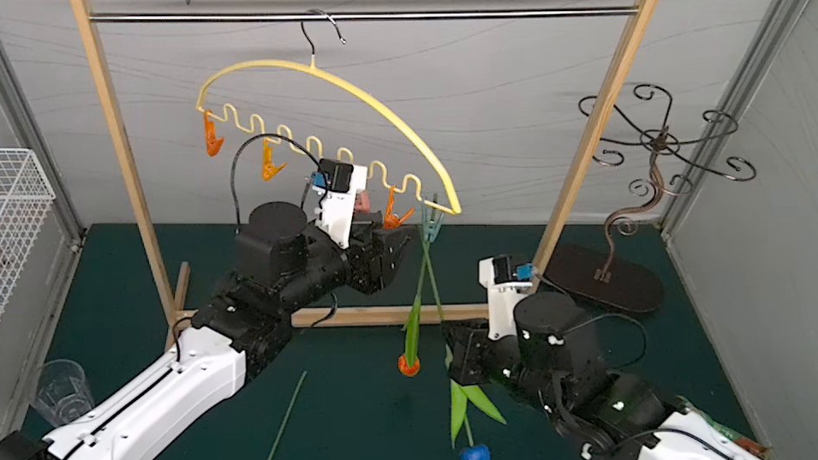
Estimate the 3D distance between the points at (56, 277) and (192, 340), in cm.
77.6
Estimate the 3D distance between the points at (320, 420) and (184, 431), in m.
0.437
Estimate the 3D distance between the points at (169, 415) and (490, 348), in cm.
34.7
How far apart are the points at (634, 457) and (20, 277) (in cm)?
68.7
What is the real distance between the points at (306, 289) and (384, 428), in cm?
37.7
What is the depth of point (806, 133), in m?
0.921
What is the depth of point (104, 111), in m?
0.736
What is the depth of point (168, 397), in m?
0.520
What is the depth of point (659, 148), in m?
0.908
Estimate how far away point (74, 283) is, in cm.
116.6
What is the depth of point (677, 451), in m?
0.517
